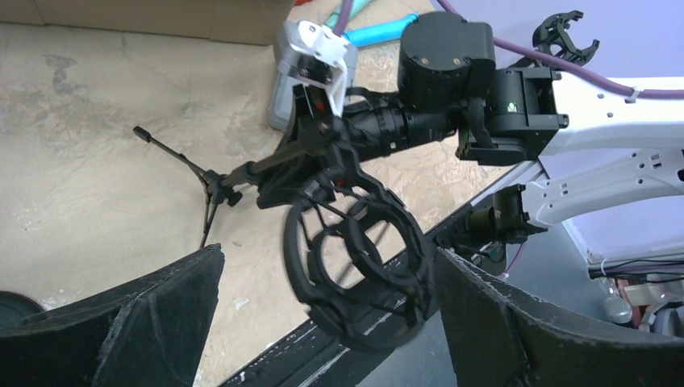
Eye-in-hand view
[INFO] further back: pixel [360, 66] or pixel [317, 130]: pixel [360, 66]
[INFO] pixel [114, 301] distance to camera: 3.3 in
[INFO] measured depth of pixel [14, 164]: 15.3 in
